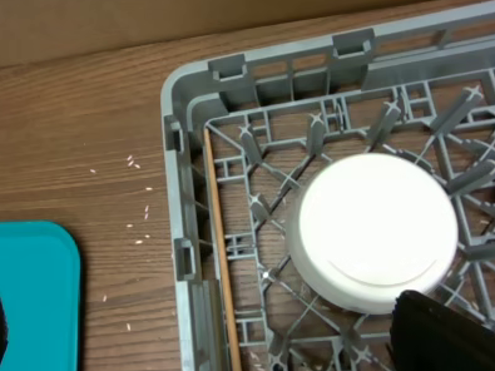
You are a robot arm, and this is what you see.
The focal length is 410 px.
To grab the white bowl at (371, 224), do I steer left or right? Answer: right
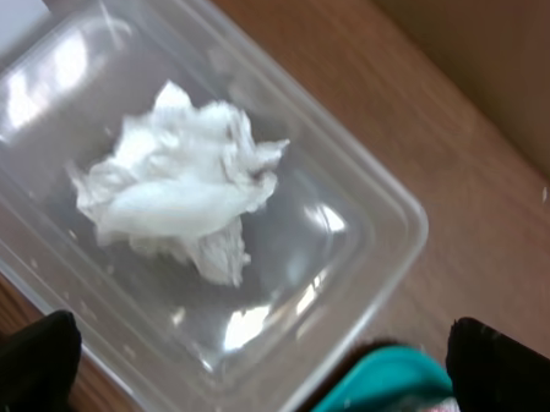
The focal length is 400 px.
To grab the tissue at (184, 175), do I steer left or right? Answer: left
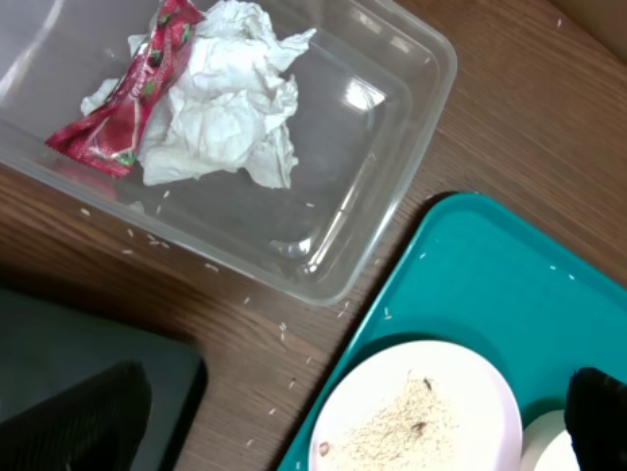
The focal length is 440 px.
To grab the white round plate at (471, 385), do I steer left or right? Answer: right
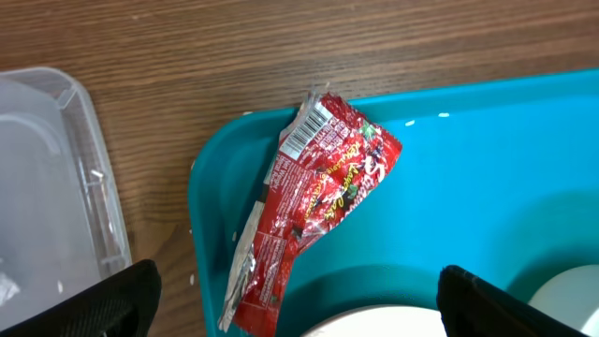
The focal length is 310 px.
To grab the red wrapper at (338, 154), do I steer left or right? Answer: right
